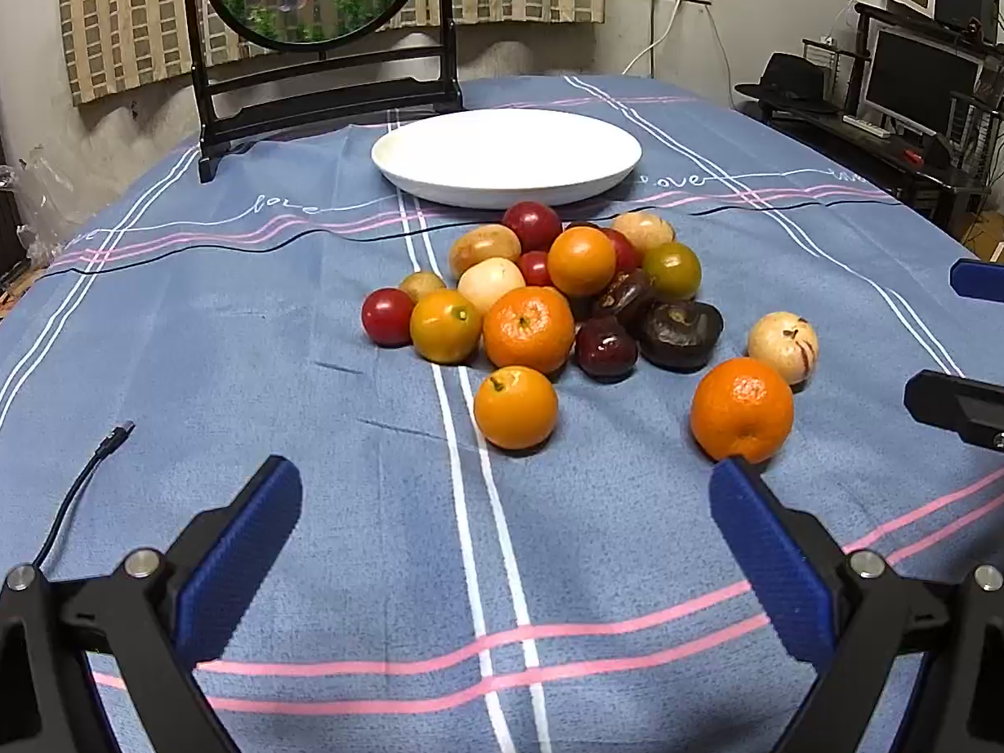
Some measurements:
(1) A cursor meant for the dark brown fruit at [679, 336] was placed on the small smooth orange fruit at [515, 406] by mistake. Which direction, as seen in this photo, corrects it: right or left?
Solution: right
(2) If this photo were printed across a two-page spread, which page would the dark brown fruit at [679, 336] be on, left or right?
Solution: right
